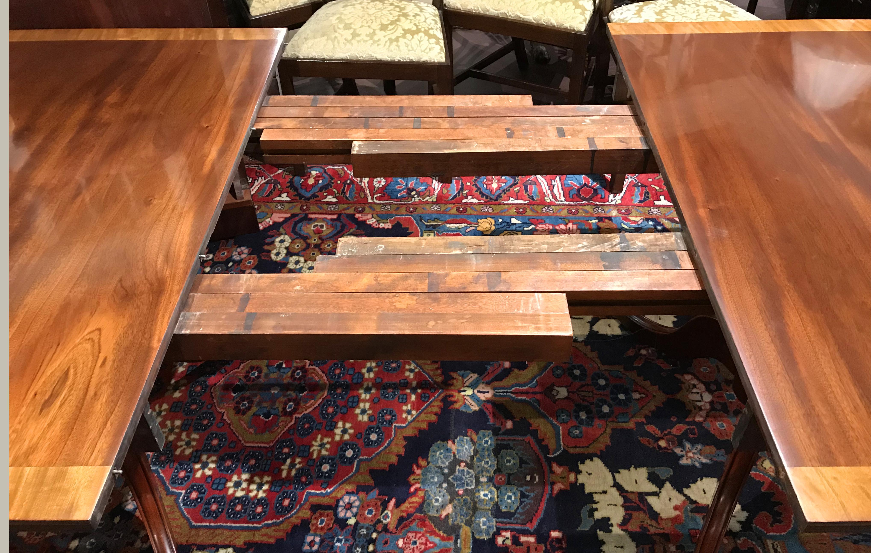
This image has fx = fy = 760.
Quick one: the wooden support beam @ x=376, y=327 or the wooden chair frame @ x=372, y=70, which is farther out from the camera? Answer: wooden chair frame
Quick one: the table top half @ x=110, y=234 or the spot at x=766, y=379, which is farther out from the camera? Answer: table top half @ x=110, y=234
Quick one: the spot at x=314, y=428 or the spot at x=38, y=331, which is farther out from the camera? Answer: spot at x=314, y=428
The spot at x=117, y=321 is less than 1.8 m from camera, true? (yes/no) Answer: Yes
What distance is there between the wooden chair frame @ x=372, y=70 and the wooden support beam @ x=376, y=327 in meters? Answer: 1.378
